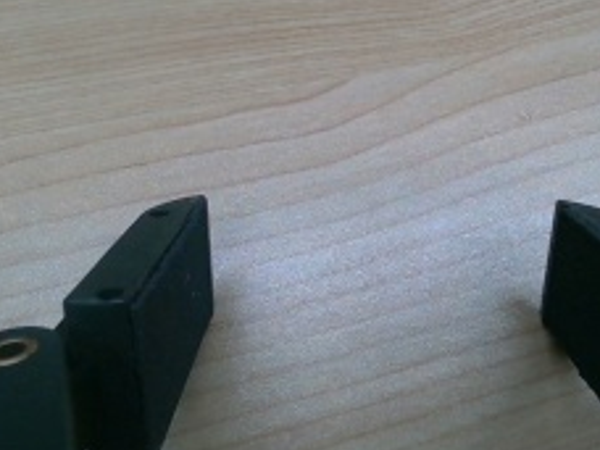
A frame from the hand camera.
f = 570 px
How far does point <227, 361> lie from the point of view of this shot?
Looks like 0.104 m.

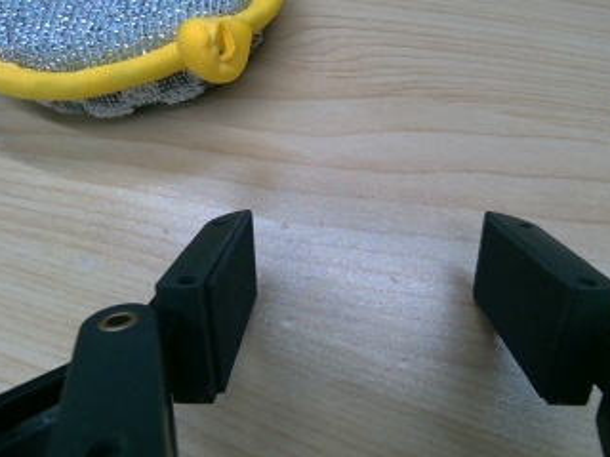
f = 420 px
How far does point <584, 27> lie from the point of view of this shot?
Looks like 0.155 m.

